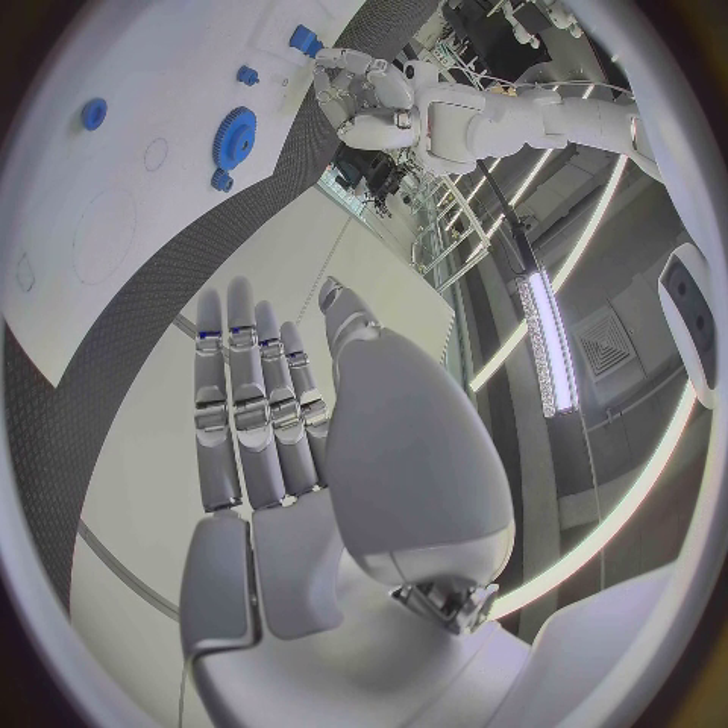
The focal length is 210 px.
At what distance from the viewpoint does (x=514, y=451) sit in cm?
157.7

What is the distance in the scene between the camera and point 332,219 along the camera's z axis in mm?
1009

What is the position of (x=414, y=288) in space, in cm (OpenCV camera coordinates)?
(36.2, -36.8, 120.9)

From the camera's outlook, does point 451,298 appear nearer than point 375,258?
No

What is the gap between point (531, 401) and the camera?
156.1 cm

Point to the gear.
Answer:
(234,137)

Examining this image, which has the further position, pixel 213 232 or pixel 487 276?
pixel 487 276

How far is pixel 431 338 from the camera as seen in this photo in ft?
4.22

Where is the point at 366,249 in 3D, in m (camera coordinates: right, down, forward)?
(0.056, -0.513, 1.088)

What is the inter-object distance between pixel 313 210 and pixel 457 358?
2.06 metres

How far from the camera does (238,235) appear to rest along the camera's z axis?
31.1cm

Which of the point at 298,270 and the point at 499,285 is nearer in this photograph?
the point at 298,270

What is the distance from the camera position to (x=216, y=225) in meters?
0.22

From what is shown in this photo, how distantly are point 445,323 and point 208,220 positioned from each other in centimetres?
137.8

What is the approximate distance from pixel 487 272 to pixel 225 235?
3.05 meters

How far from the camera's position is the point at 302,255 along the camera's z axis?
3.218ft

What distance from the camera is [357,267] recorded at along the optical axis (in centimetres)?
108.0

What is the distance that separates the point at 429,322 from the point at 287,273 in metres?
0.89
